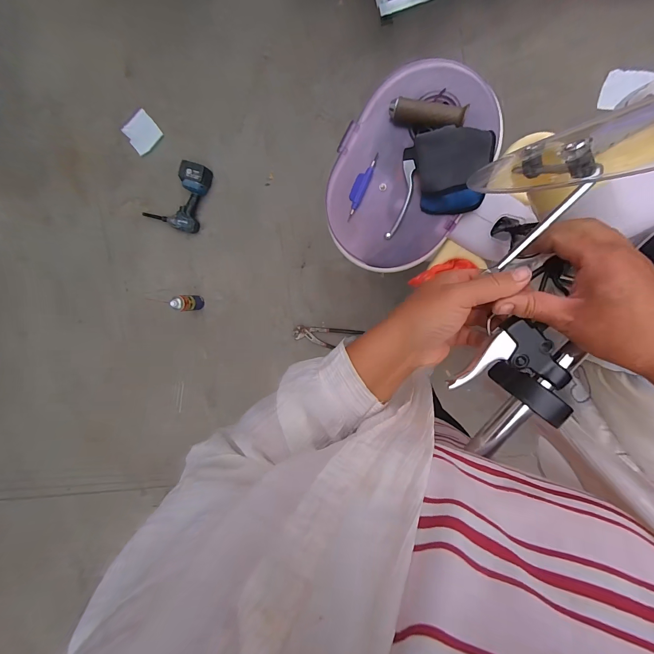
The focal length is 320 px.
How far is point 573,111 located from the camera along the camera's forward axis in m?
1.317

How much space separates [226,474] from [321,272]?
113.2 cm

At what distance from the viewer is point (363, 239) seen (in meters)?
0.651

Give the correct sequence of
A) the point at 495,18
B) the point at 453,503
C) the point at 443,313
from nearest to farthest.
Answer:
the point at 453,503 → the point at 443,313 → the point at 495,18

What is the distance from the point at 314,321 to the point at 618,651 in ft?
4.048

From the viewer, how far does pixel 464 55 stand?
123.8 centimetres

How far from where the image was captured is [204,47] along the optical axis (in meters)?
1.575

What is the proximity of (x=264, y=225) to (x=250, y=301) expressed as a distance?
34.0 cm

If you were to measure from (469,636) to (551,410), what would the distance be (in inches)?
7.44

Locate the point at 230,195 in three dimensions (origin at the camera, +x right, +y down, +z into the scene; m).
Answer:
(-0.423, -0.574, 1.389)

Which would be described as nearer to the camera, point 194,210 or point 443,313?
point 443,313

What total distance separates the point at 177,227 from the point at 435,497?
1.487 metres

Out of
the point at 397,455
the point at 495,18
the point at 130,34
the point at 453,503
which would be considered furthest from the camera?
the point at 130,34

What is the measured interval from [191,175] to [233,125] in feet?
0.939

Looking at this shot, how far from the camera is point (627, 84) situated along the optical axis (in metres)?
1.118

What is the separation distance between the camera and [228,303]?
146.8cm

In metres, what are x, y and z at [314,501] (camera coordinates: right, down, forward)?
(-0.007, 0.101, 0.185)

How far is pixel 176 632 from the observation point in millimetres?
146

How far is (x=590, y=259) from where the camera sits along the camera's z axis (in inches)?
9.26

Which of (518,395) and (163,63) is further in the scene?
(163,63)

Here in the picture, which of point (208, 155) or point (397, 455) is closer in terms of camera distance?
point (397, 455)

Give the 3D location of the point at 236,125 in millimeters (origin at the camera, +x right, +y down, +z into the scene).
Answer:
(-390, -870, 1373)

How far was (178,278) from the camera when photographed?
1415 mm
